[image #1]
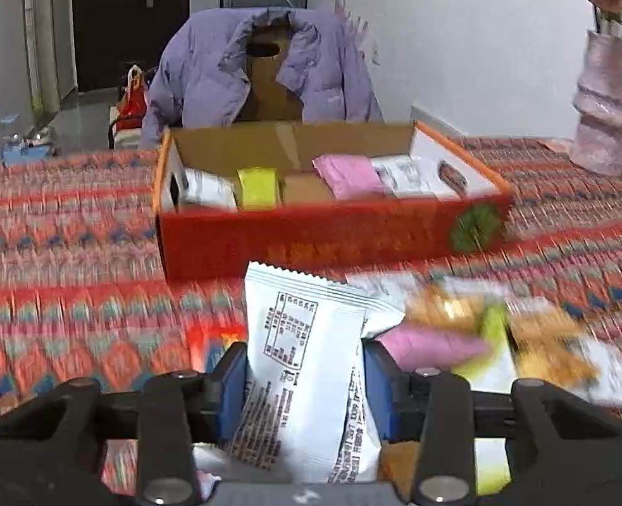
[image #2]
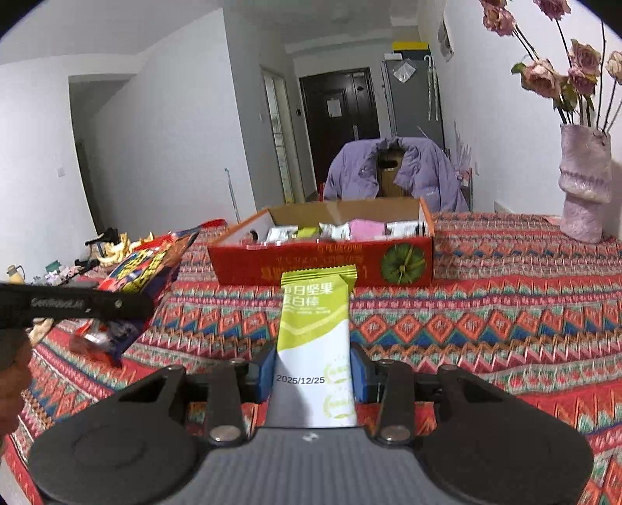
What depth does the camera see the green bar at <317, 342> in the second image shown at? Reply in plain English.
I'd say 13.6 centimetres.
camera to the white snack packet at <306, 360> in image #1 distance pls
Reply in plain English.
13.7 centimetres or so.
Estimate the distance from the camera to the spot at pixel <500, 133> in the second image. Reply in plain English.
I'd estimate 103.8 centimetres.
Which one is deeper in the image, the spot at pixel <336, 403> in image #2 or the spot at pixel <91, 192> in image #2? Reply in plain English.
The farther one is the spot at pixel <91, 192> in image #2.
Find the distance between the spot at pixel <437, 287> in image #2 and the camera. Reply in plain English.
I'd say 34.8 centimetres.
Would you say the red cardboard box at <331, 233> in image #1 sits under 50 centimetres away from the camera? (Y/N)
Y
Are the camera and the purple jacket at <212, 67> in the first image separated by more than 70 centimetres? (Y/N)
Y
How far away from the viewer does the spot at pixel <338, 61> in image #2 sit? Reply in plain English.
363.8 centimetres.
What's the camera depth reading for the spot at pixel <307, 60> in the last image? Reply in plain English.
About 372.6 centimetres.
